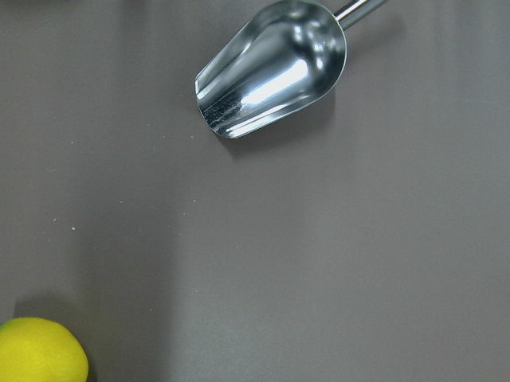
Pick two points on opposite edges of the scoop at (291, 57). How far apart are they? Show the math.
True size: about 9.6 cm
Opposite edges: (253, 17), (325, 93)
Size in pixels = sqrt((325 - 253)^2 + (93 - 17)^2) = 105 px
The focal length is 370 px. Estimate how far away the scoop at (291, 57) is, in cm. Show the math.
Depth = focal length * true size / size in pixels = 370 * 9.6 / 105 = 33.8 cm
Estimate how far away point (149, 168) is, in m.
0.359
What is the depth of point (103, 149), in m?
0.358
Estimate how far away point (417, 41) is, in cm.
37.7
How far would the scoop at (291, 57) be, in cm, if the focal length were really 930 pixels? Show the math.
Depth = focal length * true size / size in pixels = 930 * 9.6 / 105 = 85.0 cm
